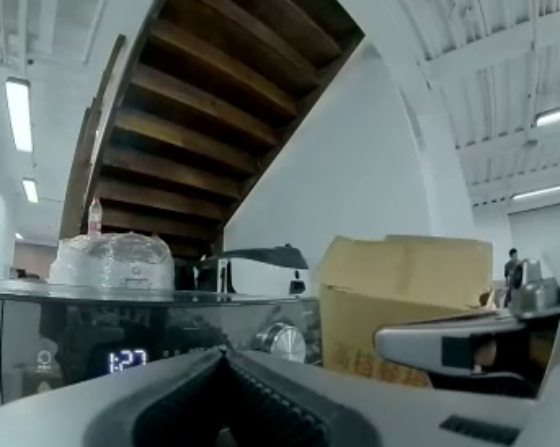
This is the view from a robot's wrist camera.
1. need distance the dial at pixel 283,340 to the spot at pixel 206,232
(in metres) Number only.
2.17
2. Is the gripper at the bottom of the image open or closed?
It appears closed
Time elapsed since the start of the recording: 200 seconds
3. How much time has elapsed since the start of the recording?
The time elapsed since the start of the recording is 200 seconds.
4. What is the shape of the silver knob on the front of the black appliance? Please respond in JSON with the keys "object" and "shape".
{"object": "silver knob", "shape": "round"}
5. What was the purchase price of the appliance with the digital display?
The price of the appliance cannot be determined from the photo.
